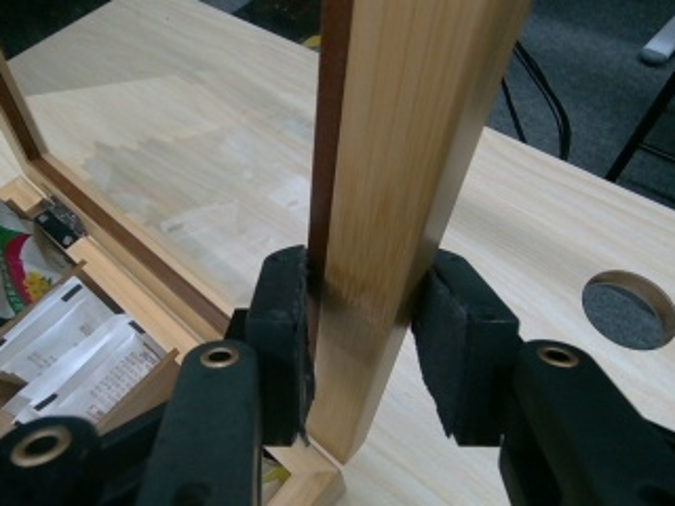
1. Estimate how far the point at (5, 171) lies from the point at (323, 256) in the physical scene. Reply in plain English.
Looks like 37.1 centimetres.
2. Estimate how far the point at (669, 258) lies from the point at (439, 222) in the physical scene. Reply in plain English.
Looks like 27.2 centimetres.
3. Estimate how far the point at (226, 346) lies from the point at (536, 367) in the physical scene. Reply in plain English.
Looks like 4.7 centimetres.
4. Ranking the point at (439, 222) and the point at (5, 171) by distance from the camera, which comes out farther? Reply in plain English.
The point at (5, 171) is more distant.
